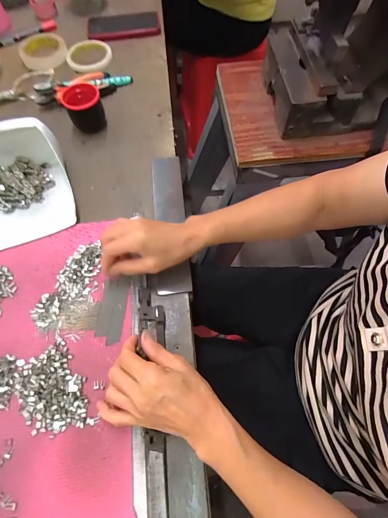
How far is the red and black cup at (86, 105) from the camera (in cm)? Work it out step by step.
Opposite edges: (76, 83), (89, 134)
Actual span ≈ 9.6 cm
Span in pixels = √((89 - 76)² + (134 - 83)²) = 53 px
Focal length ≈ 290 px
Distance = focal length × actual span / span in pixels = 290 × 9.6 / 53 = 52.5 cm
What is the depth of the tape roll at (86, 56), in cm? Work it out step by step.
Opposite edges: (66, 56), (112, 56)
Actual span ≈ 10.3 cm
Span in pixels = 112 - 66 = 46 px
Distance = focal length × actual span / span in pixels = 290 × 10.3 / 46 = 64.9 cm
